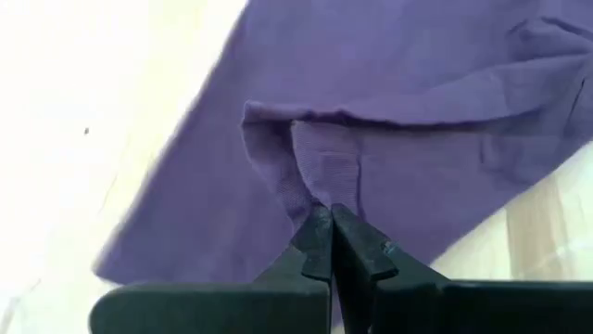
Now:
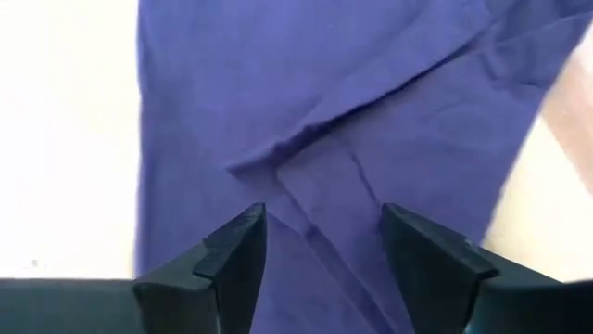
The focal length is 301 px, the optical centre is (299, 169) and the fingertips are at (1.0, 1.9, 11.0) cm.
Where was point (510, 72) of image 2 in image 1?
[498, 163]
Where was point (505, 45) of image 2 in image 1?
[502, 140]
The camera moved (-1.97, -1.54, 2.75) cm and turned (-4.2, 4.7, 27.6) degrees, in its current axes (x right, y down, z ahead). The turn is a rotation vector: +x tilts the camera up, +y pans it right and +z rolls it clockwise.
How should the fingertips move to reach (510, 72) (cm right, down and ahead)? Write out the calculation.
In image 1: (498, 163)
Lens distortion: small
Without the rotation = (498, 163) rotated by (4.2, -4.7, -27.6) degrees = (438, 59)
Disparity in x = 438 - 510 = -72 px
Pixels from centre = 438 - 299 = 139 px
Depth = (focal length * move right - pixels from centre * move ahead) / disparity = (301 * (-1.97) - 139 * 2.75) / (-72) = (-592.97 - 382.25) / (-72) = -975.22 / (-72) = 13.5 cm
Right of the camera = (x - centre x) * depth / focal length = (510 - 299) * 13.5 / 301 = 9.5 cm
Down from the camera = (y - centre y) * depth / focal length = (72 - 169) * 13.5 / 301 = -4.4 cm
Offset = (right, down, depth) - fingertips = (9.5, -4.4, 13.5) - (1.0, 1.9, 11.0) = (8.5, -6.3, 2.5) cm
Between the fingers? no
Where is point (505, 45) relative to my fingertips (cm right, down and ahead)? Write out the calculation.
In image 1: (502, 140)
Lens distortion: small
Without the rotation = (502, 140) rotated by (4.2, -4.7, -27.6) degrees = (432, 37)
Disparity in x = 432 - 505 = -73 px
Pixels from centre = 432 - 299 = 133 px
Depth = (focal length * move right - pixels from centre * move ahead) / disparity = (301 * (-1.97) - 133 * 2.75) / (-73) = (-592.97 - 365.75) / (-73) = -958.72 / (-73) = 13.1 cm
Right of the camera ~ 9.1 cm
Down from the camera ~ -5.5 cm
Offset = (right, down, depth) - fingertips = (9.1, -5.5, 13.1) - (1.0, 1.9, 11.0) = (8.1, -7.4, 2.1) cm
Between the fingers? no
